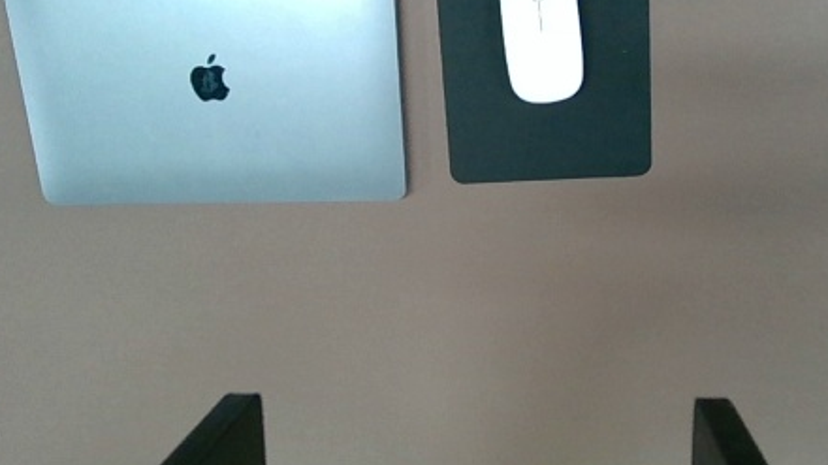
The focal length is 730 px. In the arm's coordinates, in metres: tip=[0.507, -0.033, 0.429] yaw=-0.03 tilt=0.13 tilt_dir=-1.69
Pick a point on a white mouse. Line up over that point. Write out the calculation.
White mouse: pixel (541, 14)
Spot straight below the gripper: (516, 121)
Gap right in the image: about 0.019 m
Gap up in the image: about 0.085 m
Image right, in the arm's axes = (cos(yaw), sin(yaw)) = (cos(-0.03), sin(-0.03)) = (1.000, -0.030)
Image up, in the arm's axes = (-sin(yaw), cos(yaw)) = (0.030, 1.000)
Move = gap right * image right + gap up * image up = 0.019 * (1.000, -0.030) + 0.085 * (0.030, 1.000) = (0.022, 0.084) m
Target = tip + move = (0.507, -0.033) + (0.022, 0.084) = (0.529, 0.051) m
Distance to move = sqrt(0.022^2 + 0.084^2) = 0.087 m
Lined up to begin with (within 0.02 m)? 0.087 >= 0.02, so no
